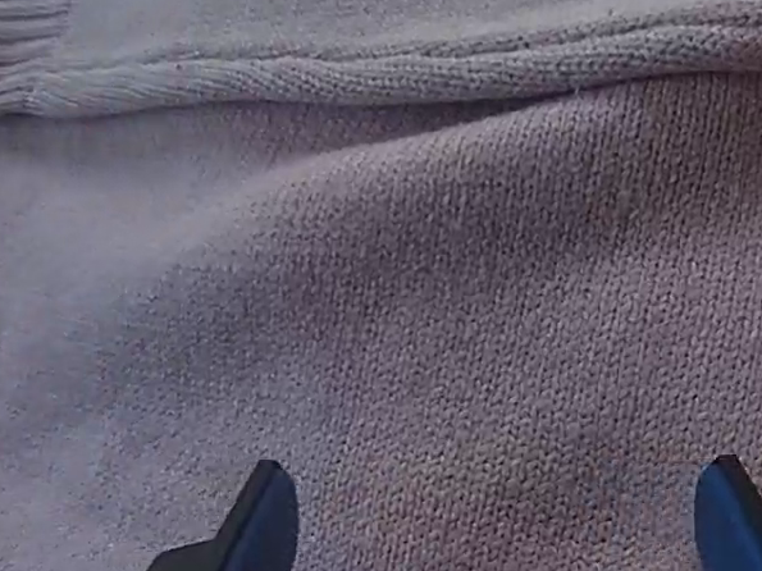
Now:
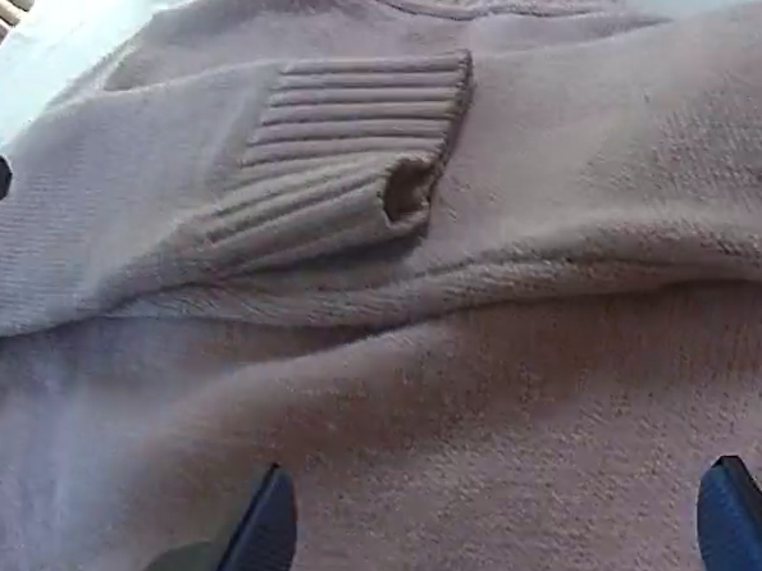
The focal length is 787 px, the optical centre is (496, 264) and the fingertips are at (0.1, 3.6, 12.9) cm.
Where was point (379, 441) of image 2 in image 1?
[512, 235]
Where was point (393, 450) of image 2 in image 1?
[523, 247]
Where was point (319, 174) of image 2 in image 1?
out of view
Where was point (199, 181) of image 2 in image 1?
out of view
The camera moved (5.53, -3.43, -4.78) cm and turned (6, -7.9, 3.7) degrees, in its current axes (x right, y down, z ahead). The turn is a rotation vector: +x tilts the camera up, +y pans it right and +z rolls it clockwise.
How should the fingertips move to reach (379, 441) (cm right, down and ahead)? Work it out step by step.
In image 1: (512, 235)
Lens distortion: small
Corrected for the turn = (512, 235) rotated by (-6, 7.9, -3.7) degrees = (622, 313)
Shift in x = 622 - 379 = 243 px
Pixels from centre = 622 - 496 = 126 px
Depth = (focal length * move right - pixels from centre * move ahead) / shift = (787 * 5.53 - 126 * (-4.78)) / 243 = (4352.11 - (-602.28)) / 243 = 4954.39 / 243 = 20.4 cm
Right of the camera = (x - centre x) * depth / focal length = (379 - 496) * 20.4 / 787 = -3.0 cm
Down from the camera = (y - centre y) * depth / focal length = (441 - 264) * 20.4 / 787 = 4.6 cm
From the fingertips = (right, down, depth) - fingertips = (-3.0, 4.6, 20.4) - (0.1, 3.6, 12.9) = (-3.1, 1.0, 7.5) cm
Between the fingers? no
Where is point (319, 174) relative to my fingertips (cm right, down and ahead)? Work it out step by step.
In image 1: out of view, so can't triangulate
Estimated depth ~ 25.1 cm
Right of the camera ~ -5.8 cm
Down from the camera ~ -2.9 cm
From the fingertips = (right, down, depth) - fingertips = (-5.8, -2.9, 25.1) - (0.1, 3.6, 12.9) = (-5.9, -6.5, 12.2) cm
Between the fingers? no
